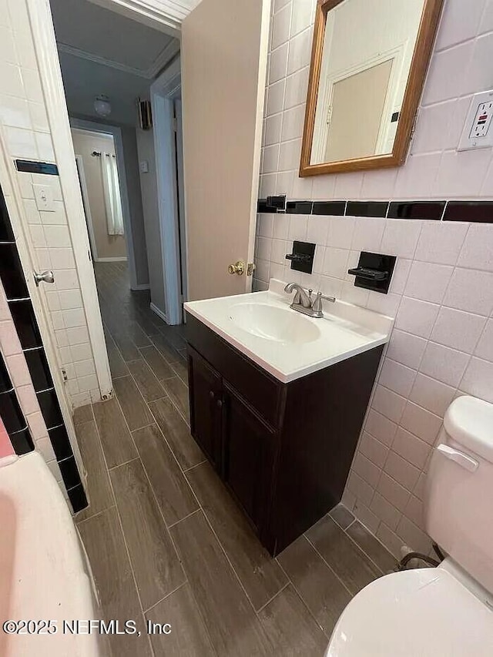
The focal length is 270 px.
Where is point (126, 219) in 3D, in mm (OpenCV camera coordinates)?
(-1585, -1447, 3555)

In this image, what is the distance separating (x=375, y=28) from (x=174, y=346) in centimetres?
224

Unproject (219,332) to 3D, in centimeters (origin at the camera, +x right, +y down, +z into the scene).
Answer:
(-9, 1, 92)

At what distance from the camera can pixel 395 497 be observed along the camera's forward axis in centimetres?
101

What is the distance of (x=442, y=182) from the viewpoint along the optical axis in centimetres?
72

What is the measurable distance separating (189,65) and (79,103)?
230 cm

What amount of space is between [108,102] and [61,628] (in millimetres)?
3627

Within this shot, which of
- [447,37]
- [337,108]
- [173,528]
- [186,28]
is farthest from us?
[186,28]

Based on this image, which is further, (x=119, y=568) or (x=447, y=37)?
(x=119, y=568)

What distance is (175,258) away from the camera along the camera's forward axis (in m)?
2.61

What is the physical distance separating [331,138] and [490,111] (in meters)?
0.46

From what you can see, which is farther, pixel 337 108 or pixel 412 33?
pixel 337 108

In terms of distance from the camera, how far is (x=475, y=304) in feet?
2.34

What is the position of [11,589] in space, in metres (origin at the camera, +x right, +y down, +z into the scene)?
(-0.46, 0.51, 0.53)

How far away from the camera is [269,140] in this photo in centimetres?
119

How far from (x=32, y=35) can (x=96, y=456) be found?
1.90 metres

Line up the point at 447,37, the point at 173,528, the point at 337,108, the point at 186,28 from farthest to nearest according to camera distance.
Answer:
the point at 186,28, the point at 173,528, the point at 337,108, the point at 447,37

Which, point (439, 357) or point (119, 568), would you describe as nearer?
point (439, 357)

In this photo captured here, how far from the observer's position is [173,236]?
2.53m

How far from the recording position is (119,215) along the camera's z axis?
18.8ft

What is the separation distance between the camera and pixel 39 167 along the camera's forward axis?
1251 mm

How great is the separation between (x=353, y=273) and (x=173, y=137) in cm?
221

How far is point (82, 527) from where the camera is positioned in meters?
1.09
